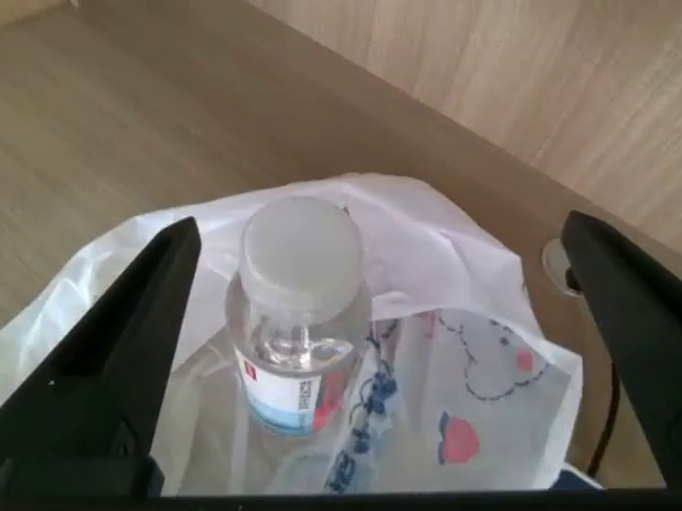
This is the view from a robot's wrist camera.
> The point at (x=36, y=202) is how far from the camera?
15.3 in
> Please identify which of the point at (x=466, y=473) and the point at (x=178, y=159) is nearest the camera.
the point at (x=466, y=473)
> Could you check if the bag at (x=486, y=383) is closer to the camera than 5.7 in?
no
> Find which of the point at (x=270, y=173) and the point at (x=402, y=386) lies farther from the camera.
the point at (x=270, y=173)
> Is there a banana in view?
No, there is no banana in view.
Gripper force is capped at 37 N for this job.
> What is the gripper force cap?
37 N
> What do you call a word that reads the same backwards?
A palindrome
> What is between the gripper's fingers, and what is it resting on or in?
A white-capped bottle, on or in a plastic bag.
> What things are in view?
Clear bottle, printed plastic bag, wooden surfaces, black cable, round fitting, black gripper fingers.
